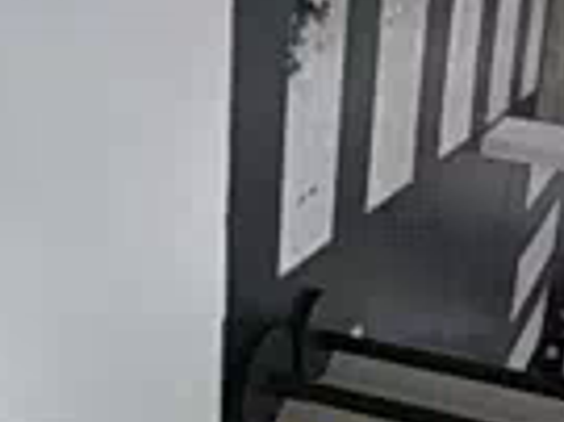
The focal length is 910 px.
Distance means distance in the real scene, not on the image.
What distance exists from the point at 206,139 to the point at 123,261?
123 millimetres

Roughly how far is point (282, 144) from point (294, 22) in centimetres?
34.5

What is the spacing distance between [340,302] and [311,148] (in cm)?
73.4

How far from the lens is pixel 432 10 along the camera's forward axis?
146.37 inches

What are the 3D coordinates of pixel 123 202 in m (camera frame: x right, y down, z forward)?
(-0.103, -0.006, 0.623)

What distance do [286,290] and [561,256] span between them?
7.312 meters

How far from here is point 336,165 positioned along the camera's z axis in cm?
305.0

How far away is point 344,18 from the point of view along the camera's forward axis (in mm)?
2874

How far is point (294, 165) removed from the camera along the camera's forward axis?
2741 millimetres

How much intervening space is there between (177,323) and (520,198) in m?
6.020

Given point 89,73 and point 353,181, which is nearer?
point 89,73

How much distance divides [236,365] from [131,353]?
6.466 feet

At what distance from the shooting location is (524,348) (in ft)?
27.073

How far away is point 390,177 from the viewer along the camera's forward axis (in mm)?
3613

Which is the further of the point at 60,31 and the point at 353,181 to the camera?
the point at 353,181

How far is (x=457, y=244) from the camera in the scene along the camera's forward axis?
4.922m

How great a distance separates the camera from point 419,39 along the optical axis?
11.908 ft

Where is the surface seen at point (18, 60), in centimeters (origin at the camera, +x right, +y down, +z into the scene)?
(-14.1, -8.2, 51.3)

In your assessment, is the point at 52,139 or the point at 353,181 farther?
the point at 353,181

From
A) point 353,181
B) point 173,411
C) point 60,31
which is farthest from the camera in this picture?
point 353,181

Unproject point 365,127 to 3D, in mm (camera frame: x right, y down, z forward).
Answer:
(308, -300, 3237)

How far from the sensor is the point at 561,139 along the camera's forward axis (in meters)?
5.087

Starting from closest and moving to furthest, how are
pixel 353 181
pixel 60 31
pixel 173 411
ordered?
pixel 60 31
pixel 173 411
pixel 353 181
